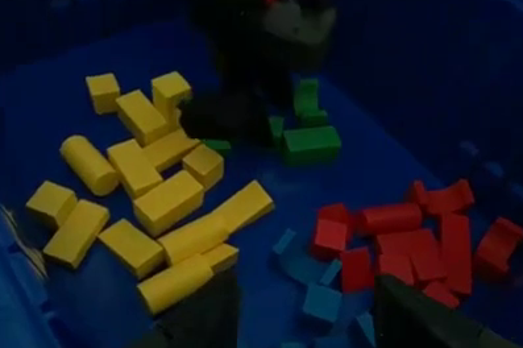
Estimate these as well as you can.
Query: Suppose the green block located at 312,144 is rotated so it points at the cylinder located at 87,160. Does it then point left or right in the camera's view?
Result: left
Query: If a vertical line swept across the image from left to right, which would it hit last: the cylinder located at 87,160 or the green block located at 312,144?
Result: the green block
